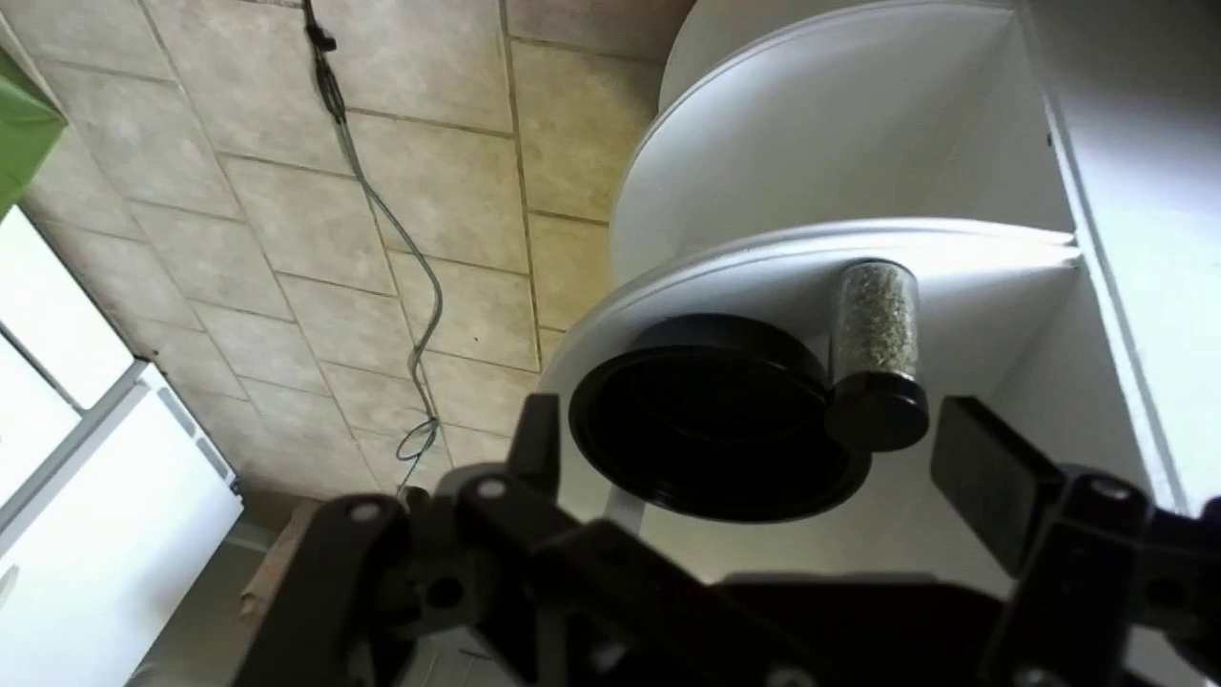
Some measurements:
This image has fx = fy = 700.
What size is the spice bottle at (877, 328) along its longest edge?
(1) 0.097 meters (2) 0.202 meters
1
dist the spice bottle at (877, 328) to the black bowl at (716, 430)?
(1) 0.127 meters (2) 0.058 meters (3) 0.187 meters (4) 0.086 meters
3
